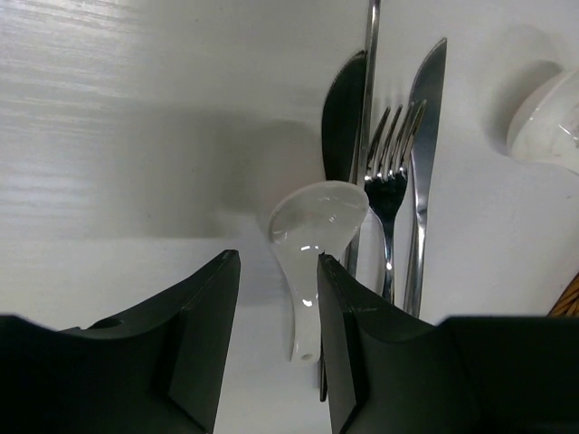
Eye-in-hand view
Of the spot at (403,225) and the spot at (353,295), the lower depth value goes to the spot at (353,295).
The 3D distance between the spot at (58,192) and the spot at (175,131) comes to 5 centimeters.
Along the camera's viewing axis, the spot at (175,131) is 13 centimeters out.
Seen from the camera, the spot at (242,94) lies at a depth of 13 centimeters.
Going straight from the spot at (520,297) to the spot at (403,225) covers 13 centimeters.
